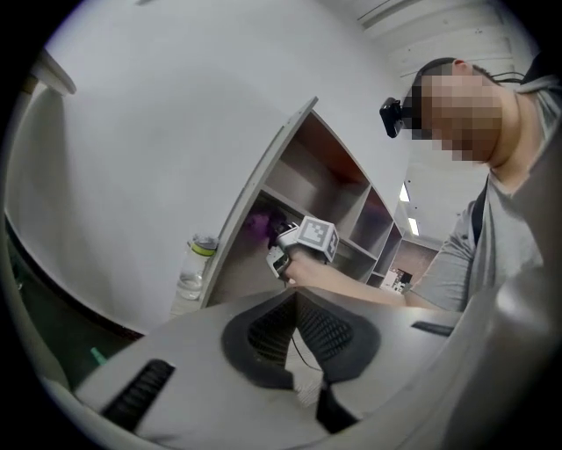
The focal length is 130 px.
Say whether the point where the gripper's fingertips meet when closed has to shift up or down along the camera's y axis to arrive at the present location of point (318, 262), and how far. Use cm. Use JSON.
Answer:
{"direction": "down", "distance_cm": 2.8}

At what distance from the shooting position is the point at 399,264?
3891 millimetres

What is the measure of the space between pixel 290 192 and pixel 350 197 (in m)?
0.219

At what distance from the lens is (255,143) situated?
0.329 m

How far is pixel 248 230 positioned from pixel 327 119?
48.5 centimetres

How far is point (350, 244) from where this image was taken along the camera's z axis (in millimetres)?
418

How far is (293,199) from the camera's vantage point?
419 millimetres

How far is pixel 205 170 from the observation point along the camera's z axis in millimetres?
291

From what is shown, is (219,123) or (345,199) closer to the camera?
(219,123)

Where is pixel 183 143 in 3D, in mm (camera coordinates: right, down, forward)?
(-249, -195, 250)

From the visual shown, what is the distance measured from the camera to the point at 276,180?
379 mm

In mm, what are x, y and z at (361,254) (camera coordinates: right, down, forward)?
(387, 160, 613)

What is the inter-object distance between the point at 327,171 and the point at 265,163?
0.284 meters

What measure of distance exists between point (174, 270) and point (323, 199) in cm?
53.5

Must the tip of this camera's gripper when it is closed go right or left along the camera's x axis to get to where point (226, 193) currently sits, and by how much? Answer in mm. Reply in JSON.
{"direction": "left", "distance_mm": 161}

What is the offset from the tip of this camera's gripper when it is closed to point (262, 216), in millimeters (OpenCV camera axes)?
(-75, -72, 267)

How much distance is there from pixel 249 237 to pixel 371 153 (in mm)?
688

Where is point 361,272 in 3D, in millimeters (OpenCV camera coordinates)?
(371, 239, 575)

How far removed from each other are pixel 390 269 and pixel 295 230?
292.1cm

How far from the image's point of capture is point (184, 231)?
11.72 inches

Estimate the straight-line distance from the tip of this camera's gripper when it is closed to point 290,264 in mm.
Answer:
172

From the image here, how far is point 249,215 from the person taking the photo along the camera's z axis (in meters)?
0.362

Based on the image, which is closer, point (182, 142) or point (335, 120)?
point (182, 142)

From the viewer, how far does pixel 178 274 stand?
0.307m

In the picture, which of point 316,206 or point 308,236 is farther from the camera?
point 316,206
